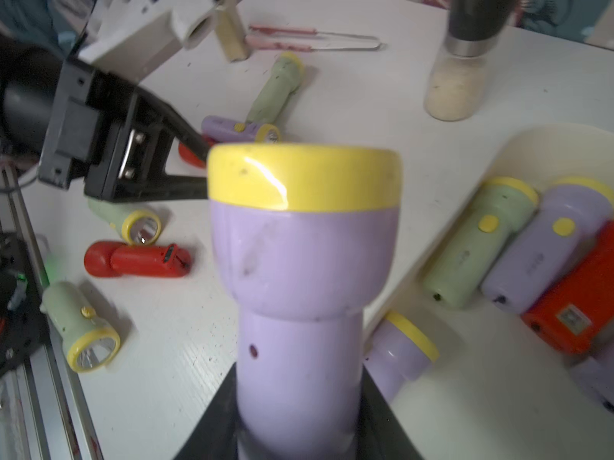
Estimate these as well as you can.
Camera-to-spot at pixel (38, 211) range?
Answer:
The depth is 423 millimetres.
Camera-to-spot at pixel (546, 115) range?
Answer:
About 308 millimetres.
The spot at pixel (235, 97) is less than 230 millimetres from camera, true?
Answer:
no
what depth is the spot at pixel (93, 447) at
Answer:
The camera is 260 millimetres from the spot at pixel (93, 447).
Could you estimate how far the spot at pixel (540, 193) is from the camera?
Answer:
About 256 millimetres from the camera.
